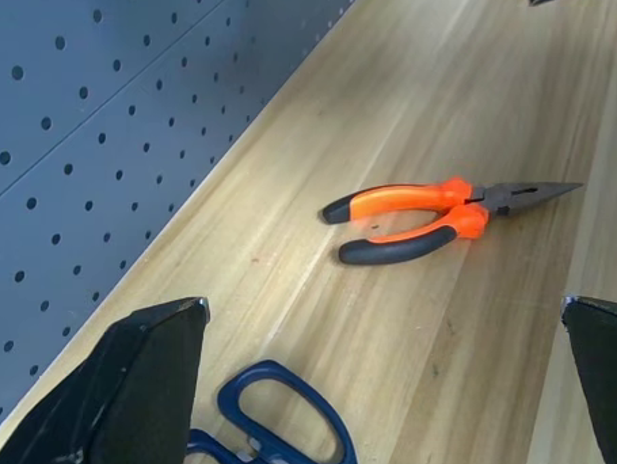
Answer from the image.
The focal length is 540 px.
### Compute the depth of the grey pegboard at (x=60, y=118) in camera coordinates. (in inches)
About 9.6 inches

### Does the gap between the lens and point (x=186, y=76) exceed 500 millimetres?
No

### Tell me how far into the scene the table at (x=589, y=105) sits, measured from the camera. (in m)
About 0.393 metres

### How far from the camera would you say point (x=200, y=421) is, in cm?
About 25.6 centimetres

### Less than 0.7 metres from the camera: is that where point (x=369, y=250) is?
Yes

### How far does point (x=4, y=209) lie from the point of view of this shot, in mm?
About 231 millimetres

